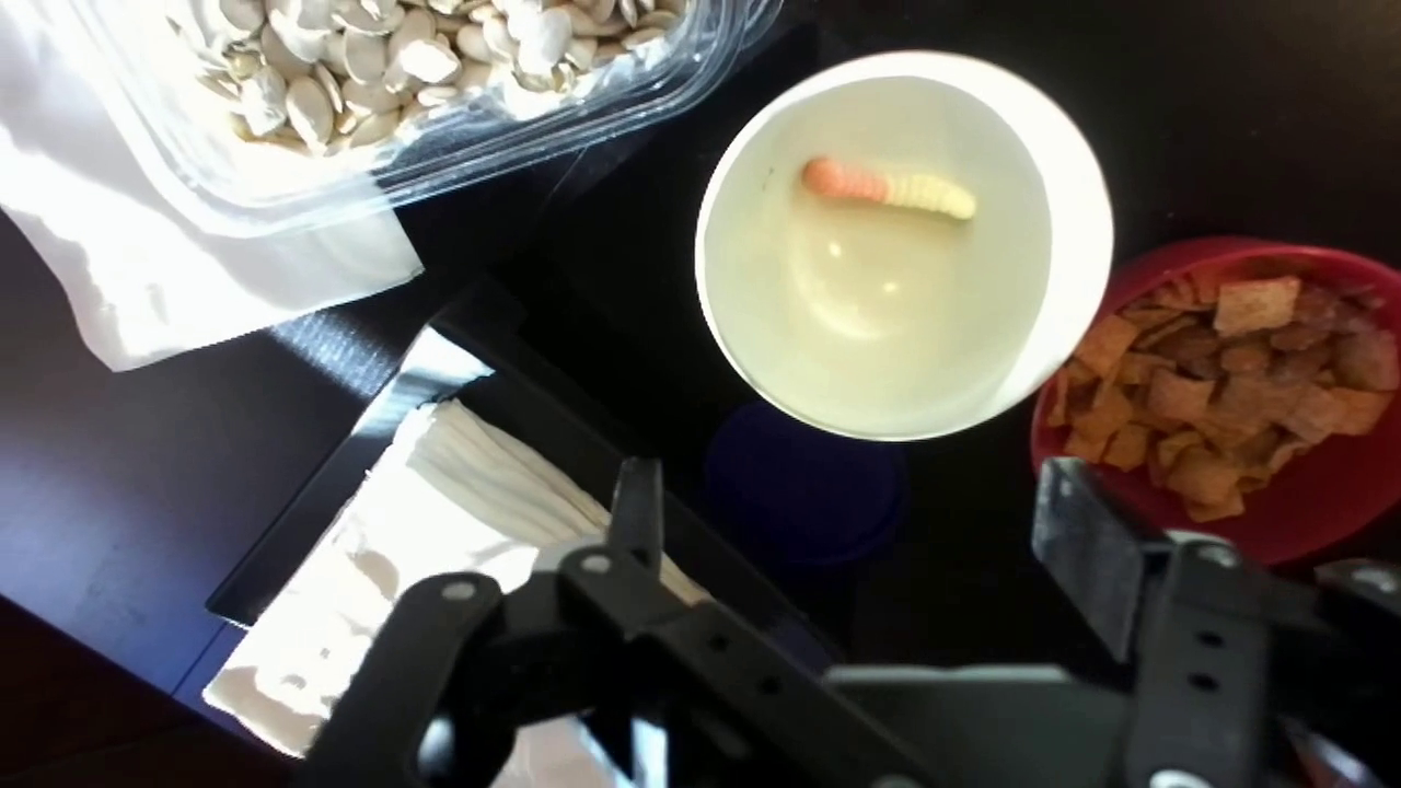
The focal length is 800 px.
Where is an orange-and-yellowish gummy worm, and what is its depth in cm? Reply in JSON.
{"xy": [889, 189], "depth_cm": 25.8}
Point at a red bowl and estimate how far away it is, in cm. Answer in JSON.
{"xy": [1308, 475], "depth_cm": 28.2}
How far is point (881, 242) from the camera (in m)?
0.269
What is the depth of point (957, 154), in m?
0.245
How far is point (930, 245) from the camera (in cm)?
26.9
